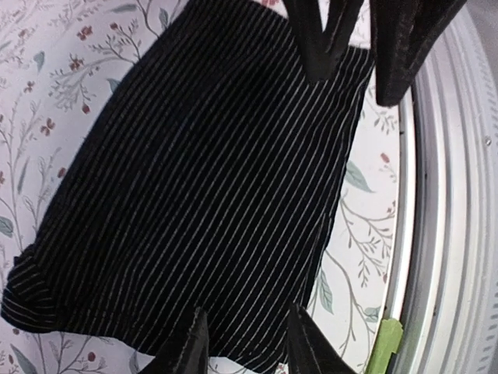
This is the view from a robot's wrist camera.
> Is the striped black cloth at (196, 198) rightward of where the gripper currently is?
No.
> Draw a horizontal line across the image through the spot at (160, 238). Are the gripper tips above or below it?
Below.
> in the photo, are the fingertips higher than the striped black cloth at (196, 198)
No.
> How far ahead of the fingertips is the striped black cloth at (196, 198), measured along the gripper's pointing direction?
7.2 cm.
